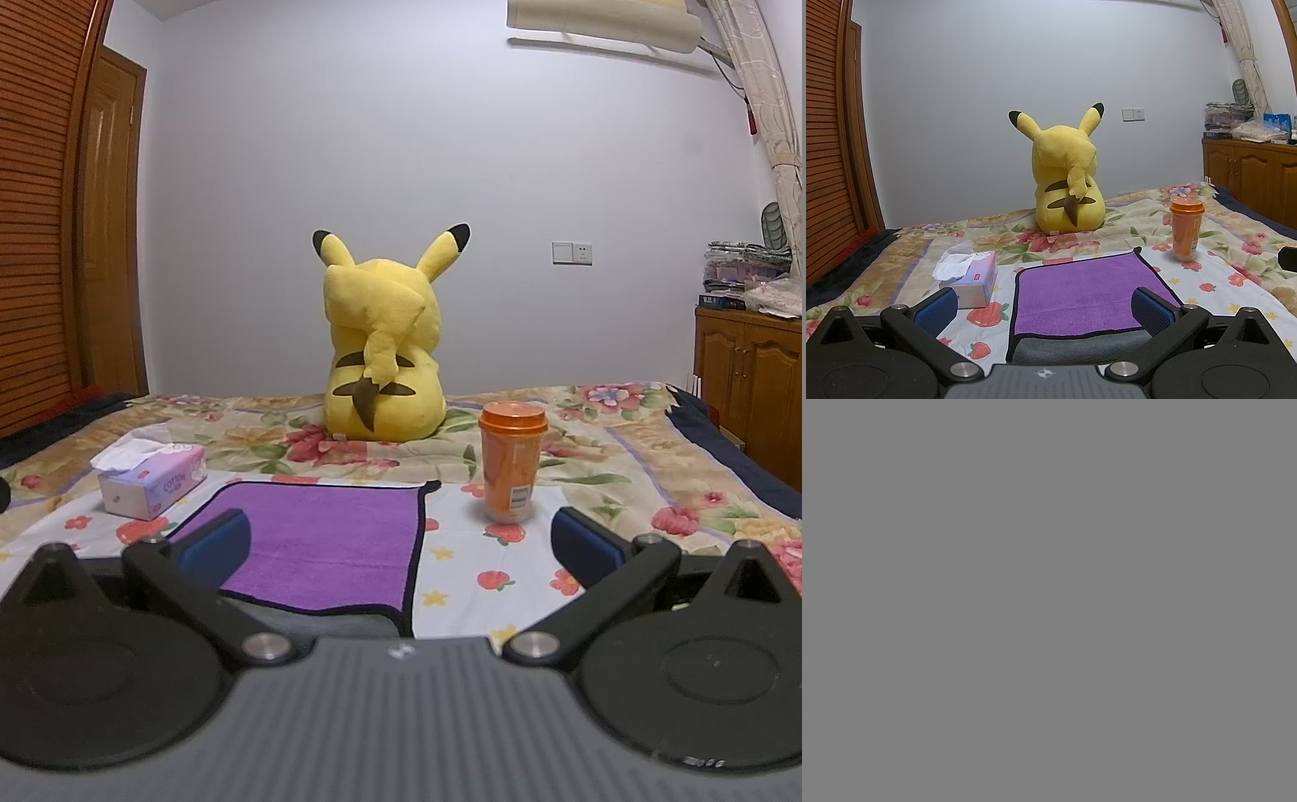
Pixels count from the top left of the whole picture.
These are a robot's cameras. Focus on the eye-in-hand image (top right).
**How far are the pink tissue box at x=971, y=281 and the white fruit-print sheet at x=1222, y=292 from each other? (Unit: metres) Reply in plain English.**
The distance is about 0.473m.

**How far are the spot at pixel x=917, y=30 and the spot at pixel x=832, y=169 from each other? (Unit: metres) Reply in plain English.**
The distance is about 1.479m.

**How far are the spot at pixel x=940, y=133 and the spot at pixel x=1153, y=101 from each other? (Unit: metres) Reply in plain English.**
The distance is about 1.544m.

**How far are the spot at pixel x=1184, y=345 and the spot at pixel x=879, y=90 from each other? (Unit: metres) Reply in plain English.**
The distance is about 2.241m.

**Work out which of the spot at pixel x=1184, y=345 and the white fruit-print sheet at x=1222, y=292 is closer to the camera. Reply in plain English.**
The spot at pixel x=1184, y=345 is in front.

